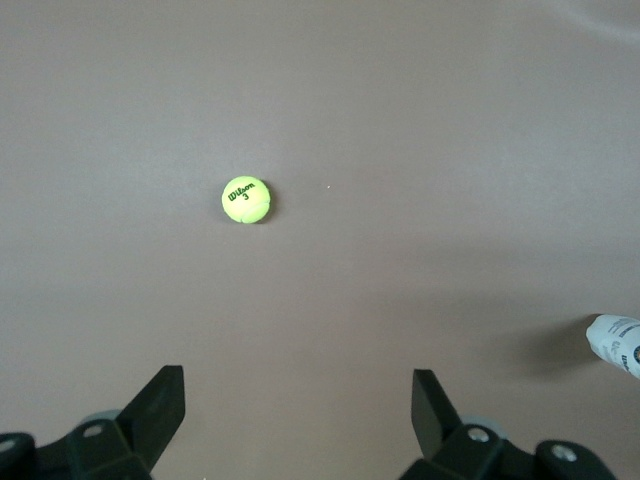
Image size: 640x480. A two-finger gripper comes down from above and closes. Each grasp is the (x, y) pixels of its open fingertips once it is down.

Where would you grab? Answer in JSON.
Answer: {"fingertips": [[245, 229], [249, 170]]}

